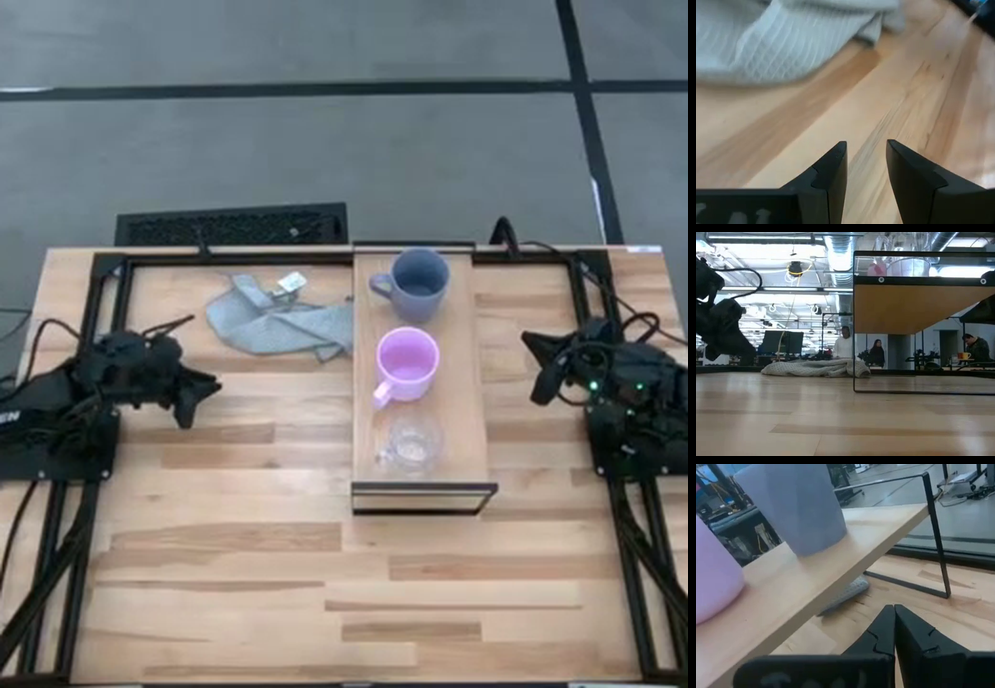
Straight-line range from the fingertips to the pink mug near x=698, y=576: 18 centimetres.
